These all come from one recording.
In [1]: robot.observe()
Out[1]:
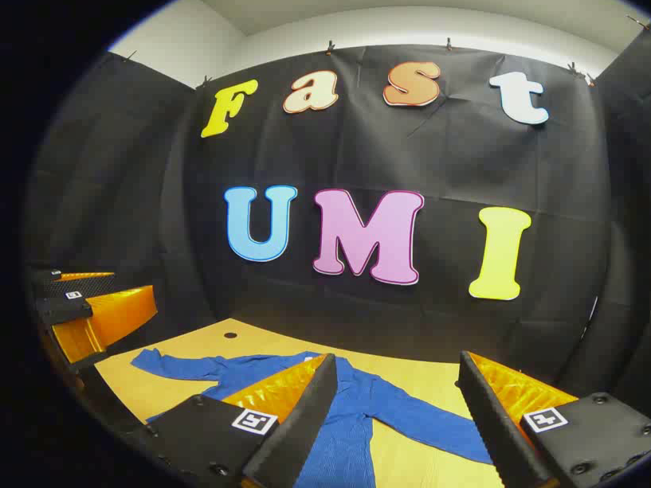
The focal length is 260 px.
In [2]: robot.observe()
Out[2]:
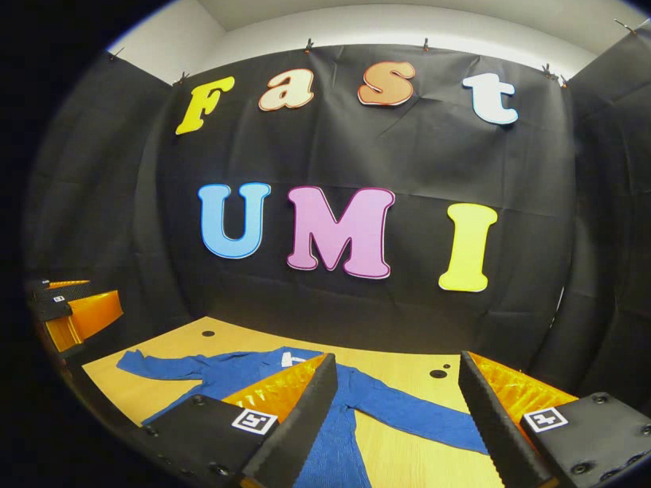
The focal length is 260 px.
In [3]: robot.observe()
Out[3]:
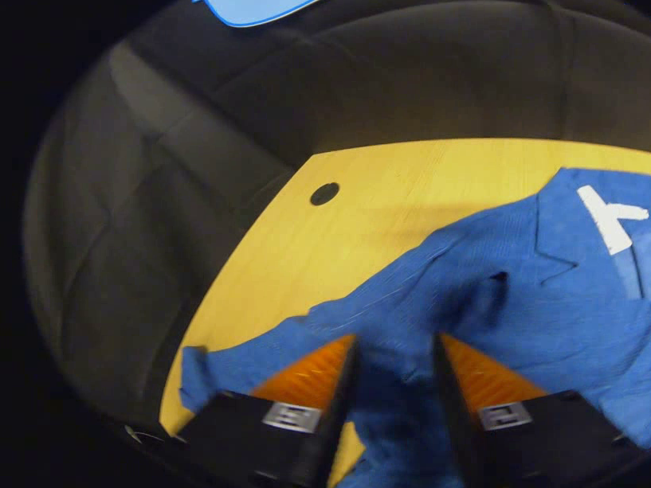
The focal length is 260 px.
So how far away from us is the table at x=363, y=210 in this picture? roughly 33.6 centimetres
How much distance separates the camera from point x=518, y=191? roughly 22.0 centimetres
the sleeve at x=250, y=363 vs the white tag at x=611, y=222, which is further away the sleeve
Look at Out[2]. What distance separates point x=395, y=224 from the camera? roughly 75.1 centimetres
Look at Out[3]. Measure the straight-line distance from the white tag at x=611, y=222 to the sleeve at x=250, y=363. roughly 41.6 centimetres
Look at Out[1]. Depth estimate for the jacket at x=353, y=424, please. roughly 45.0 centimetres
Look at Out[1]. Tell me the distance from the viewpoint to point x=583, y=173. roughly 45.0 centimetres
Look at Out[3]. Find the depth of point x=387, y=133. roughly 40.2 centimetres
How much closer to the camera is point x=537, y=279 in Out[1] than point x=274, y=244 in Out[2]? 36.6 centimetres
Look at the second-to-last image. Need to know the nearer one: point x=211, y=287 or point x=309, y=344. point x=309, y=344
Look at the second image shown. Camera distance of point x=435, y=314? roughly 74.7 centimetres
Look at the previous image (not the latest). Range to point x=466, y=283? roughly 69.3 centimetres
